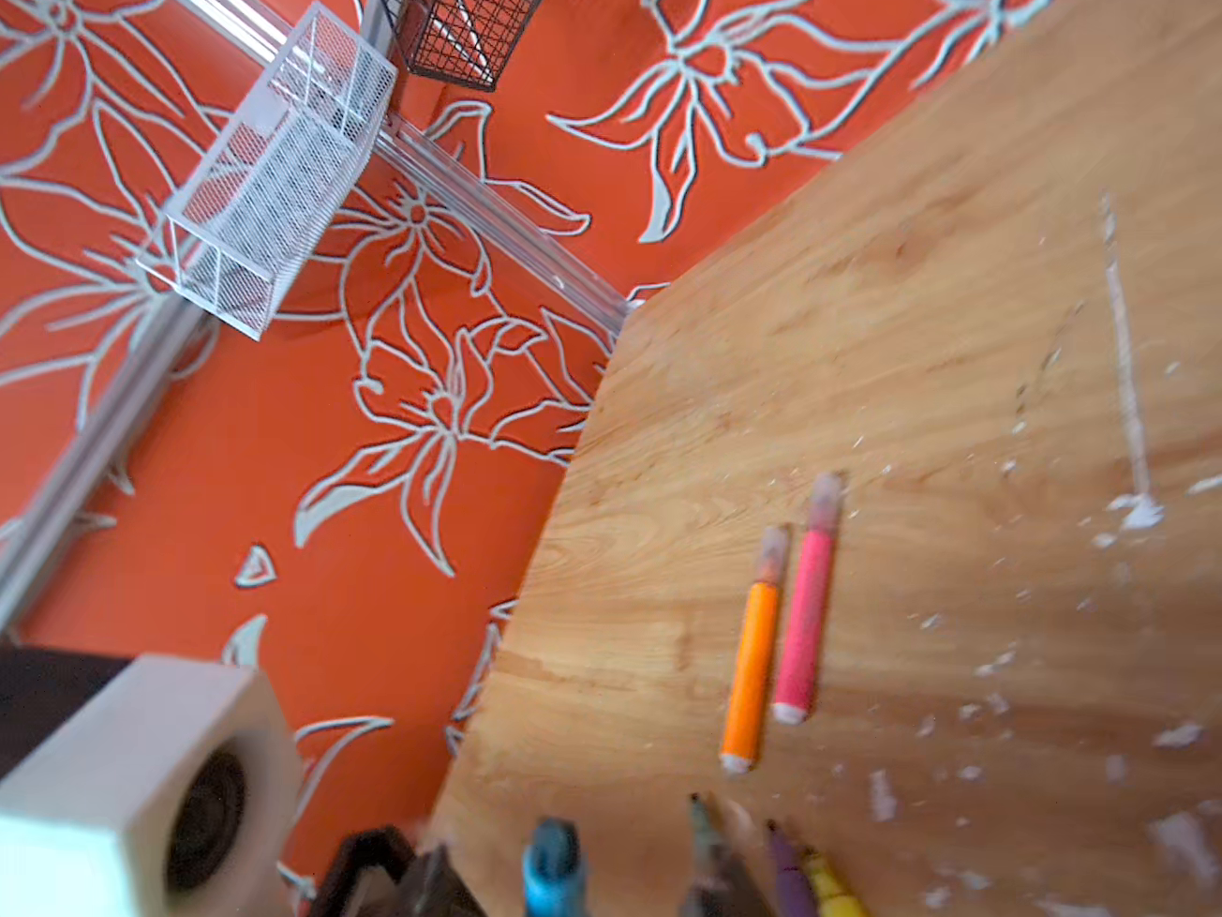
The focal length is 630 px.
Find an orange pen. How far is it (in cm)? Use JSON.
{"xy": [742, 734], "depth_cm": 33.2}
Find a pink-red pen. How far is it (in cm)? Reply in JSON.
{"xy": [793, 703], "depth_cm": 31.2}
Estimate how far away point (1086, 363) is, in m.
0.275
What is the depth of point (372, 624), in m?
0.681
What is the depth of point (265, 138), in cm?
56.1
